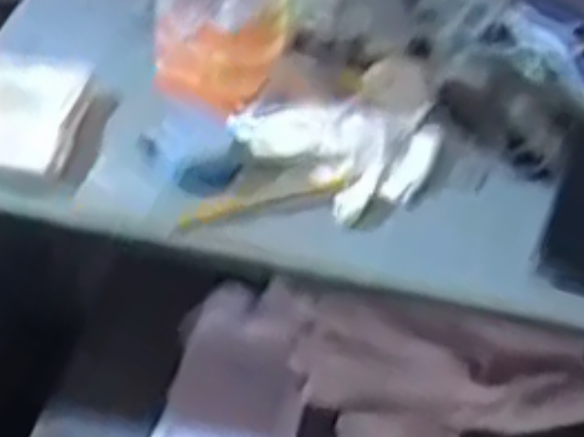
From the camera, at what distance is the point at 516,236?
90.8 cm

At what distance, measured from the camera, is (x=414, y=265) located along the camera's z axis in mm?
884

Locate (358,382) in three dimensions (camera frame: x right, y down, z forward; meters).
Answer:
(0.053, 0.131, 1.027)

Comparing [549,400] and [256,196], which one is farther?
[549,400]

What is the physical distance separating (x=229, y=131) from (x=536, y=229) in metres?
0.232

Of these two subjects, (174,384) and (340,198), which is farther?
(174,384)

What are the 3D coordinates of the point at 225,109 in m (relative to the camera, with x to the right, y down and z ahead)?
(-0.050, -0.082, 0.958)

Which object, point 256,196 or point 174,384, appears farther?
point 174,384

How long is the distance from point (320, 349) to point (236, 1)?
0.973 ft

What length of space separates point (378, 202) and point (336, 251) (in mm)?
47

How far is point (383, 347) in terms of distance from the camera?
3.377ft

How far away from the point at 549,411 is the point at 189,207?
13.69 inches

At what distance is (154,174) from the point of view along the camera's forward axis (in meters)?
0.891

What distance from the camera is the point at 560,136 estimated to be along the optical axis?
90.9 cm

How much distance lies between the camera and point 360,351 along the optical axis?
1031 mm

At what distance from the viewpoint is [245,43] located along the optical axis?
0.926m

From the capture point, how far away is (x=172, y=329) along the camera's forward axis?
1.048 m

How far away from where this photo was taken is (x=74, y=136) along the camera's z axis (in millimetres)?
923

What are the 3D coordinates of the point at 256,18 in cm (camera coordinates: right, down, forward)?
(-2.6, -14.9, 94.1)

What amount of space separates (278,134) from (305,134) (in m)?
0.020

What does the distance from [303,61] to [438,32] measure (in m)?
0.176
